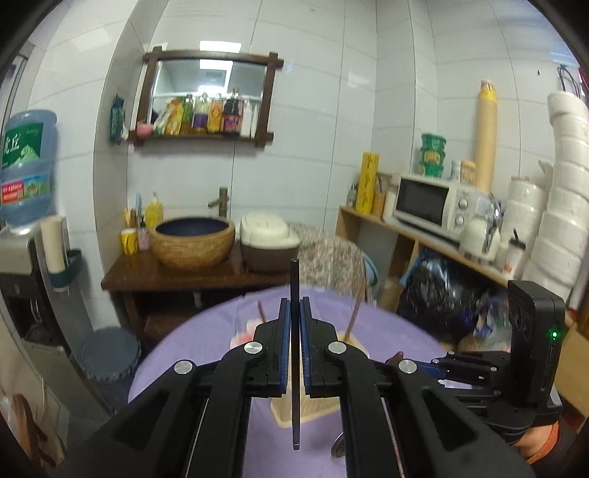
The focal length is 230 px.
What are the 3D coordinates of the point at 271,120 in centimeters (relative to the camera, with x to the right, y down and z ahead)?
(-12.8, -69.7, 110.0)

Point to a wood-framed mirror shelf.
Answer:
(206, 136)

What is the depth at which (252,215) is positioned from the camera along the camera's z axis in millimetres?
1003

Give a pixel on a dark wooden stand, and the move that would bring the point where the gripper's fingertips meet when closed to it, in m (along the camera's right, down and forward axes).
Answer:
[177, 276], offset (-0.444, 0.077, 0.636)

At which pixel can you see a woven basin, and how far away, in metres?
[193,241], 0.754 metres

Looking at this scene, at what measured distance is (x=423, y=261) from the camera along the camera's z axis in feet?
2.895

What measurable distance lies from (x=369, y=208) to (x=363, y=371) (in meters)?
1.303

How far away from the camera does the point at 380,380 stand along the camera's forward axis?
0.211 ft

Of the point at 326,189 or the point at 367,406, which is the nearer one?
the point at 367,406

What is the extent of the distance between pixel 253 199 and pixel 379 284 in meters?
0.928

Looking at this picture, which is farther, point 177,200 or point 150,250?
point 177,200

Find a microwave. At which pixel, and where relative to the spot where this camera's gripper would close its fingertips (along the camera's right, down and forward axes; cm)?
[427, 204], offset (62.6, -23.4, 79.4)

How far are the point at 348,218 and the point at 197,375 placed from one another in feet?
4.902

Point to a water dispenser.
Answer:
(22, 235)

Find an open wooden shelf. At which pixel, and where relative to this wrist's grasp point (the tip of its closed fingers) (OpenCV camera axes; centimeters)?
(368, 217), offset (40.7, -19.7, 106.9)

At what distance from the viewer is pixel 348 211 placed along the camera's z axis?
4.476 feet

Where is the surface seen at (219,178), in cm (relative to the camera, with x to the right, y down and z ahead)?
(-40.0, -35.9, 111.4)

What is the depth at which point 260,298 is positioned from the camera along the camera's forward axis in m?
0.662

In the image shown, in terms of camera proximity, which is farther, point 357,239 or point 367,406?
point 357,239

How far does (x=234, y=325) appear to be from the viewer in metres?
0.557

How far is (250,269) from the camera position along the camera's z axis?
34.80 inches

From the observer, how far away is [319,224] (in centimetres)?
144.3

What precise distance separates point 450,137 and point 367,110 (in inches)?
23.05
